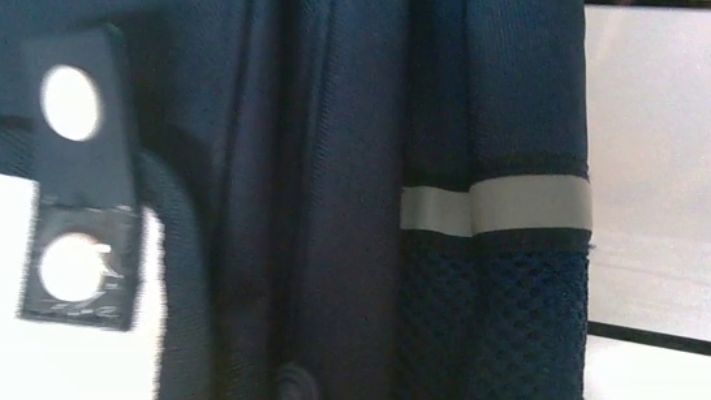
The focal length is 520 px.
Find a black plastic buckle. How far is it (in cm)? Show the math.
Position in the image: (89, 206)
Edge pixels: (80, 324), (86, 31)
Apparent size = sqrt((86 - 80)^2 + (324 - 31)^2) = 293 px
True size ≈ 5.6 cm
Depth = focal length * true size / apparent size = 520 * 5.6 / 293 = 9.9 cm
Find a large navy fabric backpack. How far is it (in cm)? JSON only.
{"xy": [318, 185], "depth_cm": 10.2}
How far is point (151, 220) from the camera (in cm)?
10.1
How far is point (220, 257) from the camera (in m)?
0.10
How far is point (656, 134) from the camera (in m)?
0.15
